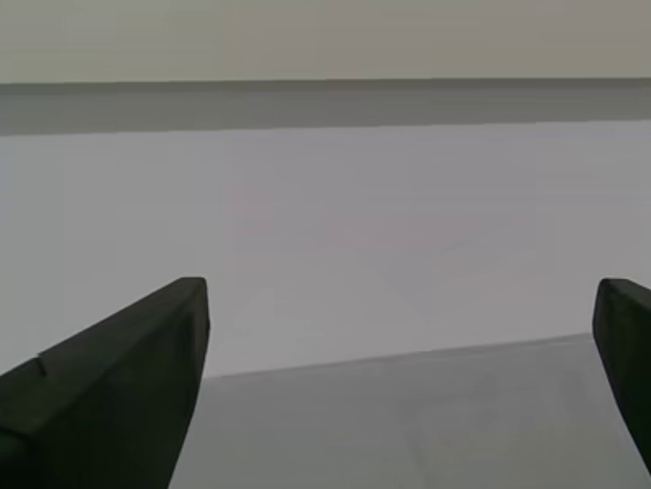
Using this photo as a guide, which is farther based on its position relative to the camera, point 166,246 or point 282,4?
point 166,246

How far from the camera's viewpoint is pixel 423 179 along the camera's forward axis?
0.523m

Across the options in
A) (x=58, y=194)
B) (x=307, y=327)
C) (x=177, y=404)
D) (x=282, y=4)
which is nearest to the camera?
(x=177, y=404)

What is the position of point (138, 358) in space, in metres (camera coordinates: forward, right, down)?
(0.079, -0.022, 0.014)

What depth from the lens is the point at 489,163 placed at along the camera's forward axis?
1.733ft

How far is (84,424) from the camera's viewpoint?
6.7 centimetres

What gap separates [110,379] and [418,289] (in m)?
0.505

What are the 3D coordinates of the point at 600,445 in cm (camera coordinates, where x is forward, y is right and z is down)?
(53.5, 22.7, 16.5)

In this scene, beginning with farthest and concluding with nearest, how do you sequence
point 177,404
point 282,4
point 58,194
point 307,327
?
point 307,327 → point 58,194 → point 282,4 → point 177,404

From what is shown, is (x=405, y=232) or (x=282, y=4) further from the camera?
(x=405, y=232)

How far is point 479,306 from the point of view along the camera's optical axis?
0.586 m

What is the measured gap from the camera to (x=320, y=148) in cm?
49.4

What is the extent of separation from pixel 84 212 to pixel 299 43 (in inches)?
8.13

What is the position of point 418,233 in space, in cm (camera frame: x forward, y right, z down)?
(54.2, 7.9, -0.9)

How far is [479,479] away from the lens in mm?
505

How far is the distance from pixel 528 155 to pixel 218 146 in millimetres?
256

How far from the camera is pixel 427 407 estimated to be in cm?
56.9

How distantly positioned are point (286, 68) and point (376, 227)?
0.549 ft

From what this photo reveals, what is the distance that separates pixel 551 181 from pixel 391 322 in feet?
0.611

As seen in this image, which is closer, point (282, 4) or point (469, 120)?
point (282, 4)

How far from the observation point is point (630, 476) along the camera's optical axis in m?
0.509

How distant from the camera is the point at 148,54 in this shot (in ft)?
1.300

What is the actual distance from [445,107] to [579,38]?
110mm
